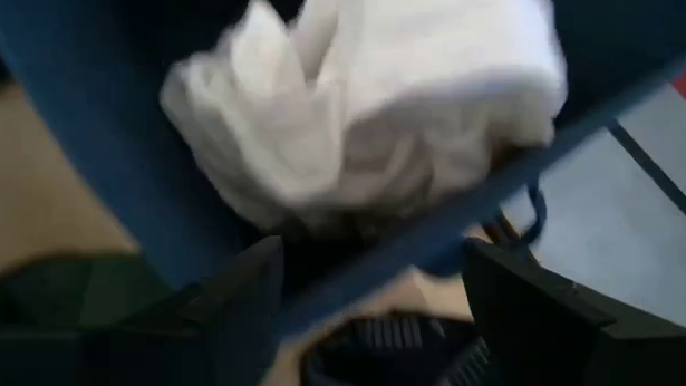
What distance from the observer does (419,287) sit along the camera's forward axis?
0.380 metres

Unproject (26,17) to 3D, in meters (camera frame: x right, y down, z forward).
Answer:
(-0.135, -0.075, 0.152)

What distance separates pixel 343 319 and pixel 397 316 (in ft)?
0.179

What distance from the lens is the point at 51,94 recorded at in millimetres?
140

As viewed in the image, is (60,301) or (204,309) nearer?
(204,309)

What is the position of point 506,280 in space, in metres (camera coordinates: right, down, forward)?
(0.038, 0.020, 0.083)

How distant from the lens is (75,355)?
0.033 m

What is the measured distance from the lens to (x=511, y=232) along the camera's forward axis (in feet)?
1.304

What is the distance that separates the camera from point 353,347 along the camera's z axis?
0.330 meters

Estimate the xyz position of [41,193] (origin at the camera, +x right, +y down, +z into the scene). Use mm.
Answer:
(-319, 1, 377)

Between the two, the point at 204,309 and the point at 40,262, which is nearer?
the point at 204,309

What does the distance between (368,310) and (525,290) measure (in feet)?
0.998

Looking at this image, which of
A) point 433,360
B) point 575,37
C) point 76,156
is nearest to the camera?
point 76,156

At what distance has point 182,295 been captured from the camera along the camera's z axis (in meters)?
0.069

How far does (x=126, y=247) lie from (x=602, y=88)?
1.386ft

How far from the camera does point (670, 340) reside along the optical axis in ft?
0.156

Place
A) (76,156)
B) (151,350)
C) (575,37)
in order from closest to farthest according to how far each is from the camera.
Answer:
1. (151,350)
2. (76,156)
3. (575,37)

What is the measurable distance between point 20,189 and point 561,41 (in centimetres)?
51.2

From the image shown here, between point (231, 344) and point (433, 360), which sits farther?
point (433, 360)

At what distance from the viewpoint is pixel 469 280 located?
0.337 feet

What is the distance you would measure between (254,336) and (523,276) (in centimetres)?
6.1

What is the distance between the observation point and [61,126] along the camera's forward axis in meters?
0.135
